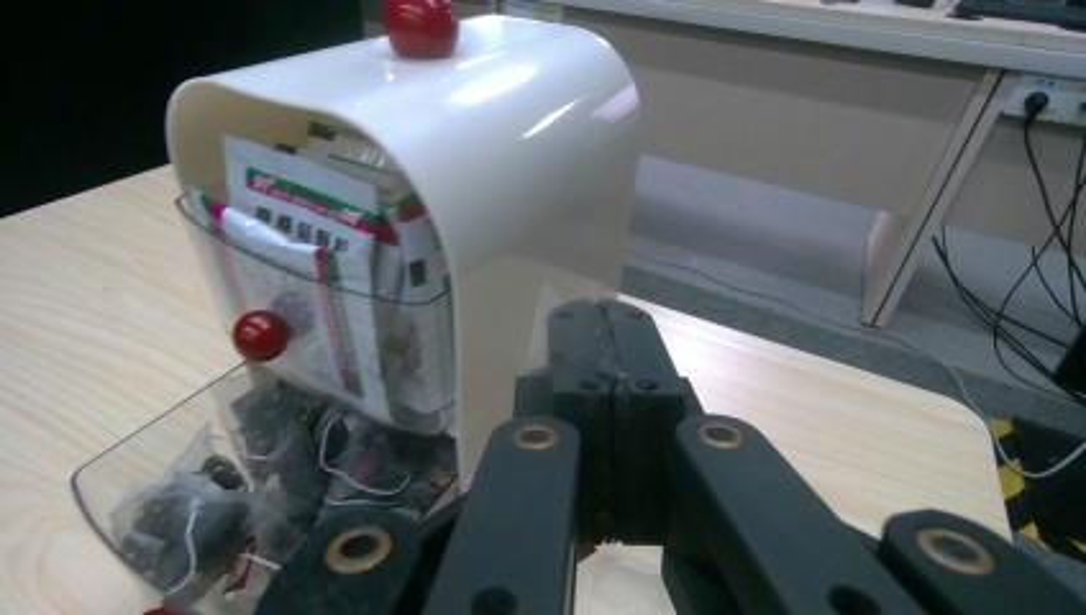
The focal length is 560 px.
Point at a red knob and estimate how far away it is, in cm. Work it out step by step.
Pixel: (262, 336)
Edge pixels: (261, 311), (261, 360)
Span in pixels = 360 - 311 = 49 px
Physical span ~ 1.6 cm
Distance from the camera = focal length * physical span / span in pixels = 560 * 1.6 / 49 = 18.3 cm
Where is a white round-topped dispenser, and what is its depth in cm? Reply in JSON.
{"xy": [526, 165], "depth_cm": 18.1}
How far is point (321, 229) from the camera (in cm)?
19.1
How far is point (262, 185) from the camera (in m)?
0.20
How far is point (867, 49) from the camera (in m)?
1.19
